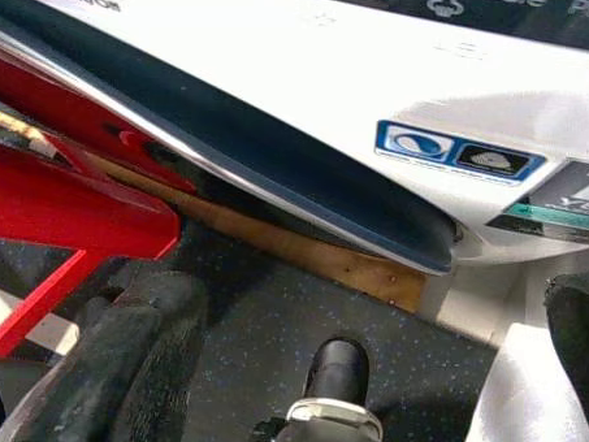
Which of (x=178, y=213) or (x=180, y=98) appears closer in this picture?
(x=180, y=98)

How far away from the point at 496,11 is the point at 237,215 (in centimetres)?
59.7

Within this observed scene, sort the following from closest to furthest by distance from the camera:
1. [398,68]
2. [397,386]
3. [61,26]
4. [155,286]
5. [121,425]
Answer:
[121,425], [155,286], [398,68], [61,26], [397,386]

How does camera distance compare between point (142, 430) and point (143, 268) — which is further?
point (143, 268)

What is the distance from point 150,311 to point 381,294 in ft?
2.023

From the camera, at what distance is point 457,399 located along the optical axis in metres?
0.608

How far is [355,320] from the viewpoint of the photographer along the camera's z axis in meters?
0.634

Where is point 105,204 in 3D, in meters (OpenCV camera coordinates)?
(-0.191, -0.016, 0.536)

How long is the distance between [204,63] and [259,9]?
40mm

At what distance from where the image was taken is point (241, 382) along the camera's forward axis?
64.2 centimetres

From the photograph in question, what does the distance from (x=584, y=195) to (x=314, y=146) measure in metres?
0.087

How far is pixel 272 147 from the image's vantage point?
17.7 cm

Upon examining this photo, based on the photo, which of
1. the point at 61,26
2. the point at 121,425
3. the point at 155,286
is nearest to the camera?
the point at 121,425

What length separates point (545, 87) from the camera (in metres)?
0.113

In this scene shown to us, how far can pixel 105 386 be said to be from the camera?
0.061 m

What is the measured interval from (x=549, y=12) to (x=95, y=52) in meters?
0.125

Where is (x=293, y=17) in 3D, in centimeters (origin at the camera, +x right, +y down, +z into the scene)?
(0.0, -4.4, 11.6)

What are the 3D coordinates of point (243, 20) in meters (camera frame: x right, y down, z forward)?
(-0.012, -0.046, 0.124)

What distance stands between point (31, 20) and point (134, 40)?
0.108 feet

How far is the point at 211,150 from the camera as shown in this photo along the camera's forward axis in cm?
16.8

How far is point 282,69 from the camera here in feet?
0.461

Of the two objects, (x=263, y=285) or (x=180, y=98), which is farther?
(x=263, y=285)

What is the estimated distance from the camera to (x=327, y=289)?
2.115ft
